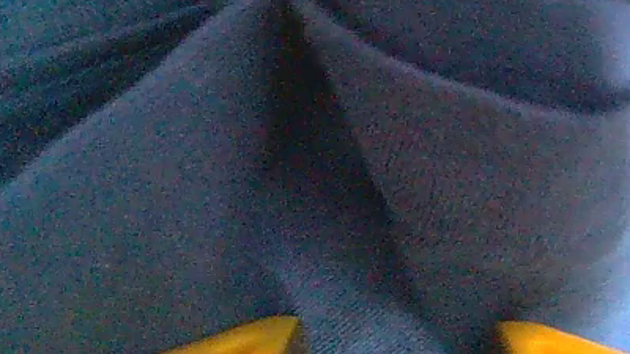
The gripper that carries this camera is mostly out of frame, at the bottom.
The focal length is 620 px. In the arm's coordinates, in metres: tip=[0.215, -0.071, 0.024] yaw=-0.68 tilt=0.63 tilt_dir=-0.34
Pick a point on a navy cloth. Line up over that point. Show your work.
Navy cloth: at (410, 46)
Going straight down, the gripper lands at: (390, 341)
Error right in the picture ≈ 0.001 m
Error up in the picture ≈ 0.046 m
Picture right, in the arm's axes = (cos(yaw), sin(yaw)) = (cos(-0.68), sin(-0.68)) = (0.778, -0.629)
Picture up, in the arm's axes = (-sin(yaw), cos(yaw)) = (0.629, 0.778)
Move = error right * picture right + error up * picture up = 0.001 * (0.778, -0.629) + 0.046 * (0.629, 0.778) = (0.030, 0.035) m
Goal = tip + move = (0.215, -0.071) + (0.030, 0.035) = (0.245, -0.036) m
Distance to move = sqrt(0.030^2 + 0.035^2) = 0.046 m
Lined up before the move (within 0.02 m)? 0.046 >= 0.02, so no
